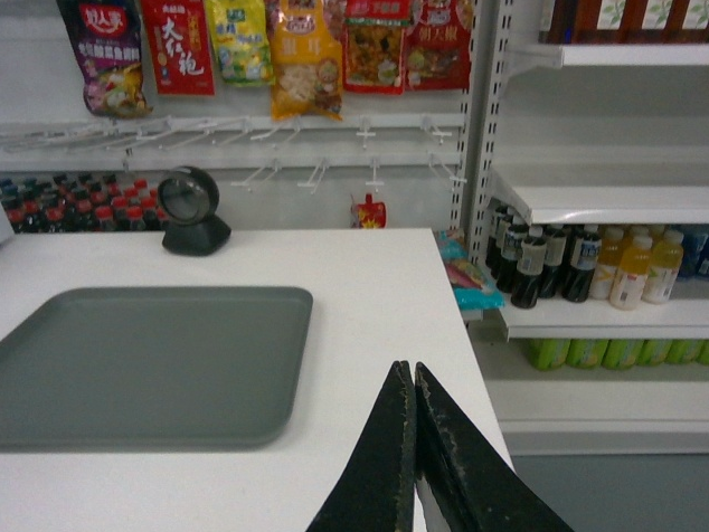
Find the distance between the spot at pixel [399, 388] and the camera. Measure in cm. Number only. 8.7
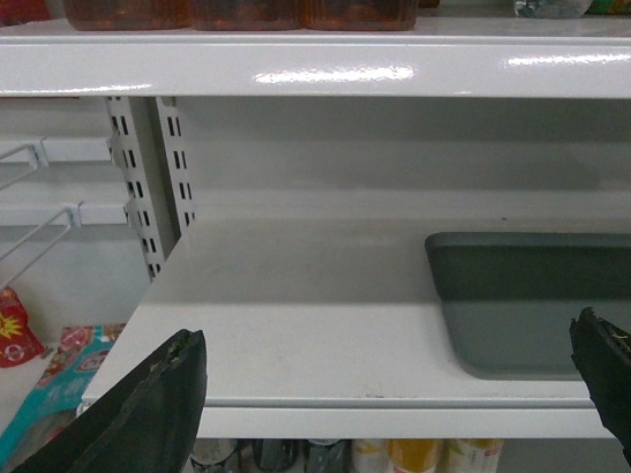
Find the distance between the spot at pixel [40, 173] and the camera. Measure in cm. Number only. 64.6
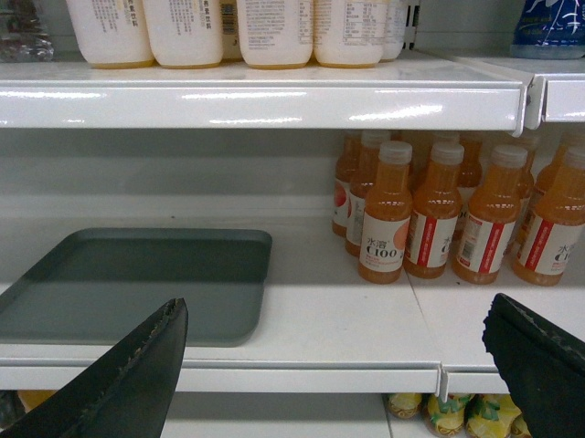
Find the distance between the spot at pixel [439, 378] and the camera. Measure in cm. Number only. 39.2
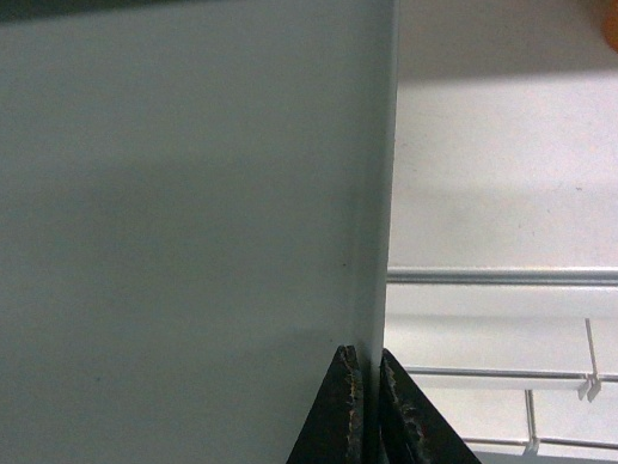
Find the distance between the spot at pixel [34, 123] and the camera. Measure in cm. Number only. 16.1
